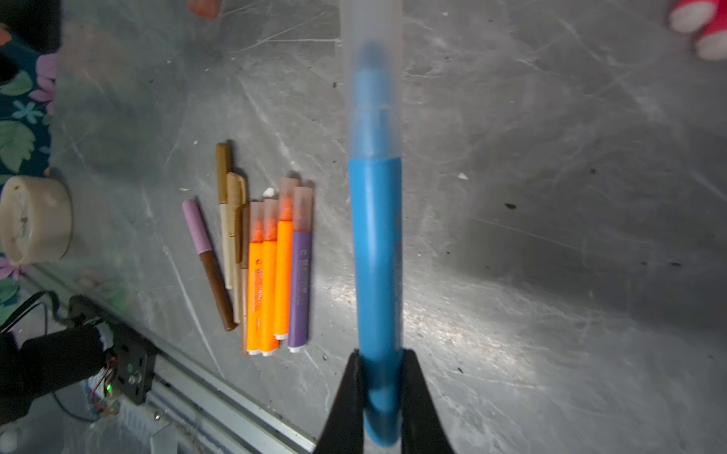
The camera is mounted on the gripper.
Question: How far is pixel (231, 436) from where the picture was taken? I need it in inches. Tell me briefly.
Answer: Estimated at 10.3in.

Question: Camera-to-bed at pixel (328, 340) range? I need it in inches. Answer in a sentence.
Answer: I can't find the bed in this picture.

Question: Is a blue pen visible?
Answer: Yes.

